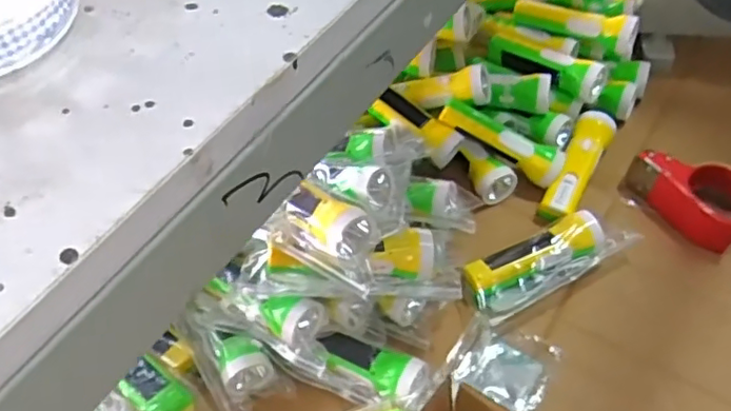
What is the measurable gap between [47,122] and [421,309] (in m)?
0.551

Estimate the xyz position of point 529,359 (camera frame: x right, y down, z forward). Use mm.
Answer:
(177, 167, 695)

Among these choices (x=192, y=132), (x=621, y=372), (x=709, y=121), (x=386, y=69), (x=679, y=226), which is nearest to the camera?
(x=192, y=132)

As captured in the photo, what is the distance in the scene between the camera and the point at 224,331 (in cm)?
69.0

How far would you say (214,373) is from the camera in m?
0.673

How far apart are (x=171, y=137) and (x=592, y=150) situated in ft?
2.361

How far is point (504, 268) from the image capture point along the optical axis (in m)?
0.734

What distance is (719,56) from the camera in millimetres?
969

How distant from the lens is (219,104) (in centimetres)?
22.0

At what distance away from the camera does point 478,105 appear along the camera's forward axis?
0.828 m

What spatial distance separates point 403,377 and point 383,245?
5.28 inches

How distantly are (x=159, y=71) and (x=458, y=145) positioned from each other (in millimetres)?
636

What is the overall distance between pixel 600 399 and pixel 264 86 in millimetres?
574

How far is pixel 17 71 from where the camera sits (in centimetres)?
24.1

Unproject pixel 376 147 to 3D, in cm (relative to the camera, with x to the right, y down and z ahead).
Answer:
(1.3, -6.7, 73.9)

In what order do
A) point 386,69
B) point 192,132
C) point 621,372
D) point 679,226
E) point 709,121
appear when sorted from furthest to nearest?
point 709,121, point 679,226, point 621,372, point 386,69, point 192,132

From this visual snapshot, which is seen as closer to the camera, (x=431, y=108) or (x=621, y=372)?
(x=621, y=372)

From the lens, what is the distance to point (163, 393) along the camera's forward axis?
63.5 cm

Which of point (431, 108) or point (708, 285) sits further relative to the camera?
point (431, 108)

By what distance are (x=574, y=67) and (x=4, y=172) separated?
2.504ft

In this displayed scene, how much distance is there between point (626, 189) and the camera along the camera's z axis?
0.832 meters

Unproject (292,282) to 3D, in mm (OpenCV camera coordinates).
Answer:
(-74, 78, 648)

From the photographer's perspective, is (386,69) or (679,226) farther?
(679,226)
